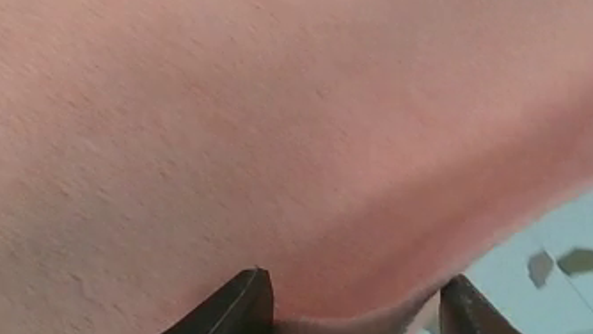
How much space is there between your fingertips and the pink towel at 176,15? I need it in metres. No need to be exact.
0.07

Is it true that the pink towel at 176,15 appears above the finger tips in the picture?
yes

